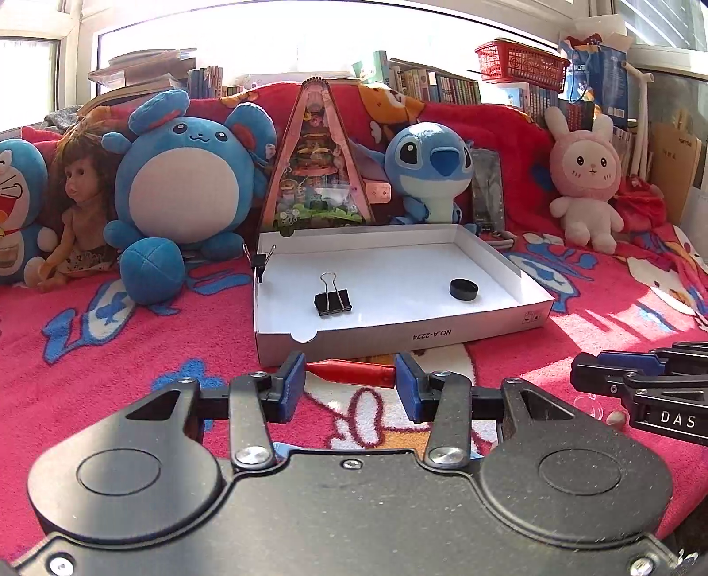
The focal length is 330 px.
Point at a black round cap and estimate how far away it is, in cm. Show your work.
Pixel: (463, 290)
Edges: (449, 286), (477, 293)
Size in the image = √((477 - 449)² + (293 - 286)²) = 29 px
Real size ≈ 3.3 cm
Distance from the camera = focal length · real size / size in the image = 330 · 3.3 / 29 = 37.6 cm
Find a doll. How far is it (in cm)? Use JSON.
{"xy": [79, 194], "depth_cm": 33.5}
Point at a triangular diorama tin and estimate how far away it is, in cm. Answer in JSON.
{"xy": [317, 168], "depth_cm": 44.8}
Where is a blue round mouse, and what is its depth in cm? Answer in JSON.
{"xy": [185, 177], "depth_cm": 35.6}
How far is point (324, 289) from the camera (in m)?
0.368
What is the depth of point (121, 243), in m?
0.347
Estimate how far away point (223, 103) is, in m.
0.417
